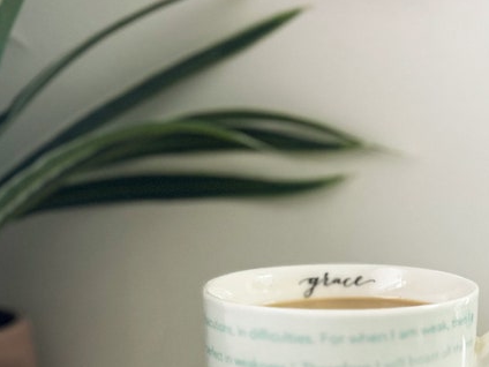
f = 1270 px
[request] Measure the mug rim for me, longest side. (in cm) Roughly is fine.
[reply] 9 centimetres
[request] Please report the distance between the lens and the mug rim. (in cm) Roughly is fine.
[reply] 43 centimetres
